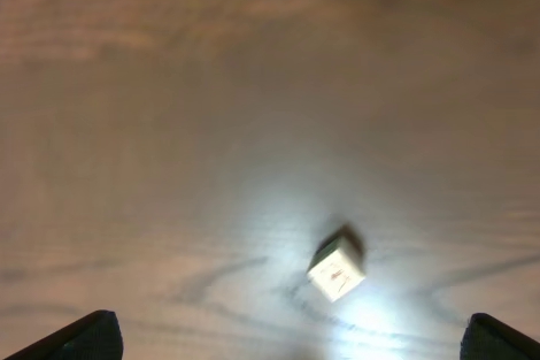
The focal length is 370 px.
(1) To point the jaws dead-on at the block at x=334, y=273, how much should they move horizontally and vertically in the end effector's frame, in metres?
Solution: 0.035 meters right and 0.100 meters down
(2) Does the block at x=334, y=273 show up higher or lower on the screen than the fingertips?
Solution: higher
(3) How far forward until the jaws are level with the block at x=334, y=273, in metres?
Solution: 0.156 meters
